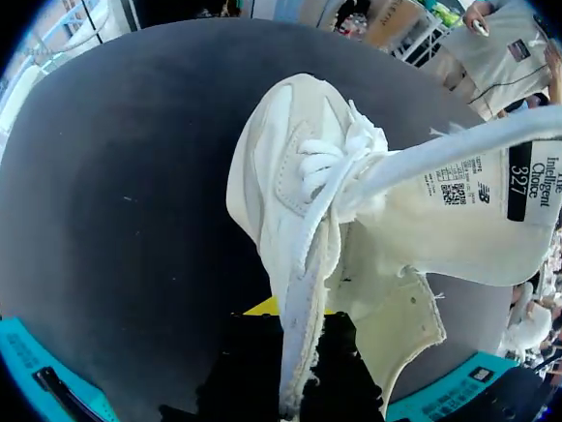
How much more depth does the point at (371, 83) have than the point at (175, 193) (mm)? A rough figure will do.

65

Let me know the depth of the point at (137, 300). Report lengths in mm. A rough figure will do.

164

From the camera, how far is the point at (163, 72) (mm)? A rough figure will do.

207

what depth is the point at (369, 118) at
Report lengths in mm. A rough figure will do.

238

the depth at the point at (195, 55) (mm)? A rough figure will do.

218

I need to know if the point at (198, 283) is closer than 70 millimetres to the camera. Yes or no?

no

